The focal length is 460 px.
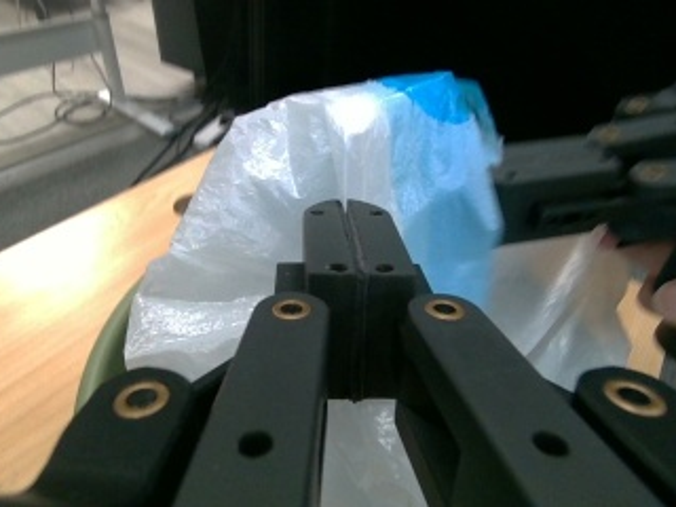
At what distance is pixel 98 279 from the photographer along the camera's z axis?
457 mm

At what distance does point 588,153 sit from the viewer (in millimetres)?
136

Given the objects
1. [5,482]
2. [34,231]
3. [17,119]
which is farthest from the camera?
[17,119]

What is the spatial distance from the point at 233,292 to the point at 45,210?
1.614 m

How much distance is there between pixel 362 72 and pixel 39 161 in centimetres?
124.0

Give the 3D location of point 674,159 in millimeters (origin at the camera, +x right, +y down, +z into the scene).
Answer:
(98, -27, 137)

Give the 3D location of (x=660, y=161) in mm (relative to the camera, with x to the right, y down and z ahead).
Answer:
(87, -25, 128)

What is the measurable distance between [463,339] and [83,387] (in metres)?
0.152

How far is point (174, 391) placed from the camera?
60 mm

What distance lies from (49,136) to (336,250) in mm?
2102

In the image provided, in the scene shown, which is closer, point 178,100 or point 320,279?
point 320,279

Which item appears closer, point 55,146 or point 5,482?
point 5,482

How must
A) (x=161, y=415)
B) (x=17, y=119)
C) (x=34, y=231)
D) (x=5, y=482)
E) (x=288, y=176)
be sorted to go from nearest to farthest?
1. (x=161, y=415)
2. (x=288, y=176)
3. (x=5, y=482)
4. (x=34, y=231)
5. (x=17, y=119)

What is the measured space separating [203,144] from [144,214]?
139.3cm

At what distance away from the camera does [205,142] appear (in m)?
1.857

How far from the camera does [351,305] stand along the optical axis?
0.086 m

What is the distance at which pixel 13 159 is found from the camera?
164.2 centimetres

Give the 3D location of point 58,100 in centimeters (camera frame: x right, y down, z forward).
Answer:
(-127.8, -70.0, 200.1)

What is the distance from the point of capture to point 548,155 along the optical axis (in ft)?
0.463

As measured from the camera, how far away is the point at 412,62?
1429mm

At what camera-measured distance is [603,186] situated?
0.131 meters

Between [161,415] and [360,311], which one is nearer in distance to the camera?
[161,415]

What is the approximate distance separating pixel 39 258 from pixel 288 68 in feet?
4.566
